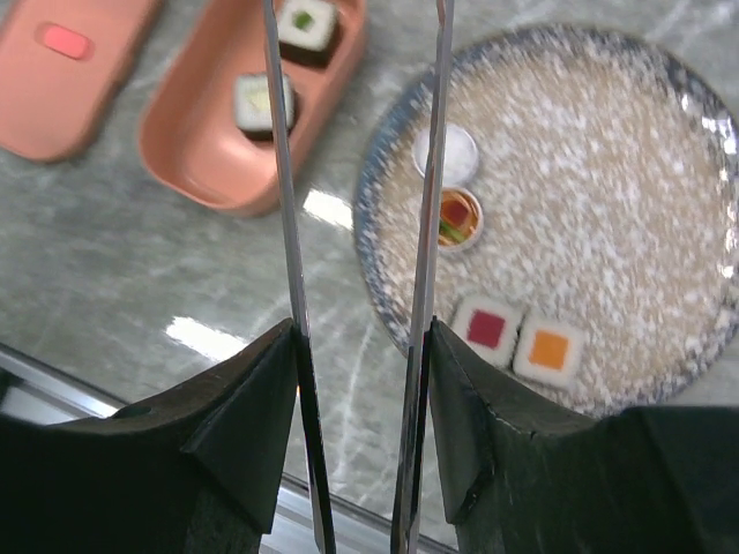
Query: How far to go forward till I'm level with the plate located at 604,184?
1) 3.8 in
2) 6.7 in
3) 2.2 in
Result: 2
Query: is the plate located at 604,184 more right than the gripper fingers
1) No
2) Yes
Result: 2
